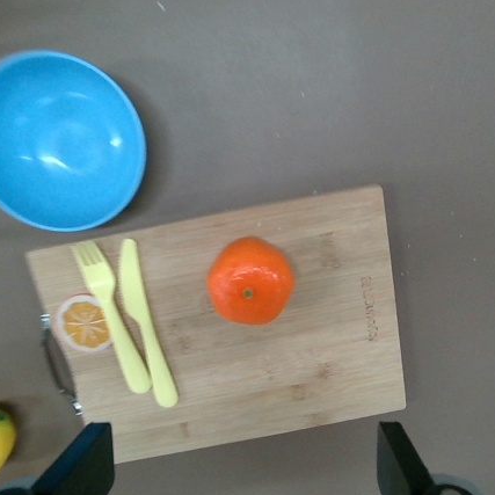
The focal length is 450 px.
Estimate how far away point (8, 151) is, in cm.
36.0
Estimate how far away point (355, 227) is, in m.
0.41
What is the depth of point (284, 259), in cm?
39.7
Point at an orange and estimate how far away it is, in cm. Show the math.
Location: (249, 277)
Opposite edges: (231, 320), (269, 243)
Size in the image = sqrt((269 - 231)^2 + (320 - 243)^2) = 86 px
Physical size: about 7.3 cm
Depth = focal length * physical size / size in the image = 450 * 7.3 / 86 = 38.2 cm
